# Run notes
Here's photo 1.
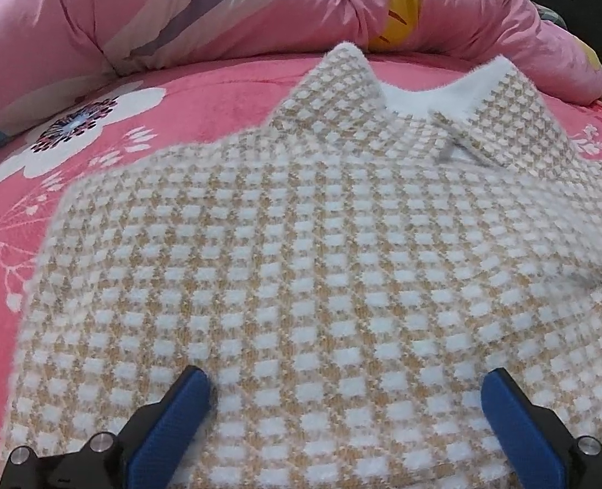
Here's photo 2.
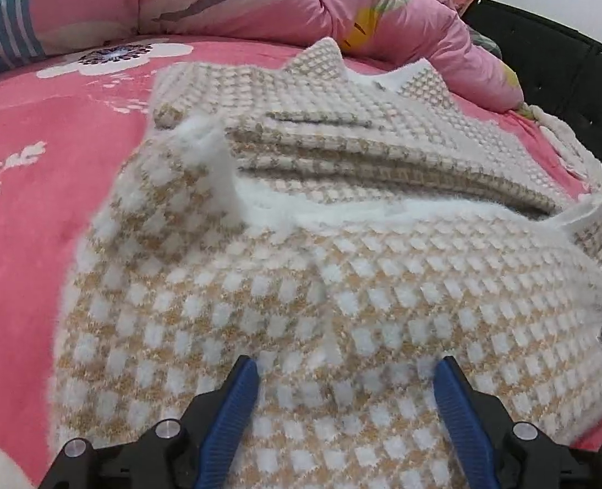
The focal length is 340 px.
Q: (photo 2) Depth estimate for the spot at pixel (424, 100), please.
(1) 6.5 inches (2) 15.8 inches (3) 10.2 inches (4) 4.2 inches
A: 2
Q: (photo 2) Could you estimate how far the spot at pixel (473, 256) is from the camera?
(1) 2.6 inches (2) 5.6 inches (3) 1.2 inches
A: 2
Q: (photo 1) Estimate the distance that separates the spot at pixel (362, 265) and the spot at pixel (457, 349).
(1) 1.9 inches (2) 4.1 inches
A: 1
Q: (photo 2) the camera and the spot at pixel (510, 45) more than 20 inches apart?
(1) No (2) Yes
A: 2
